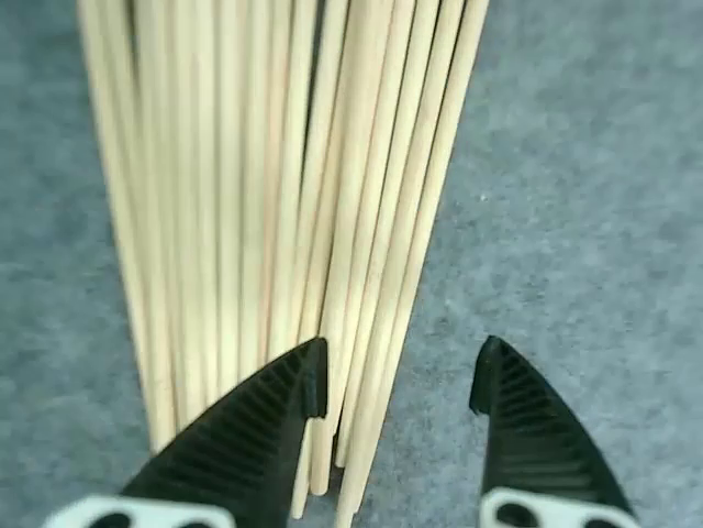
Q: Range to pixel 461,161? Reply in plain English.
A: 14.0 cm.
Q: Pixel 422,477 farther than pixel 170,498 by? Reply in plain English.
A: 8.4 cm farther.
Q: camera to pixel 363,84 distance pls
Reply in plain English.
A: Looks like 12.5 cm.
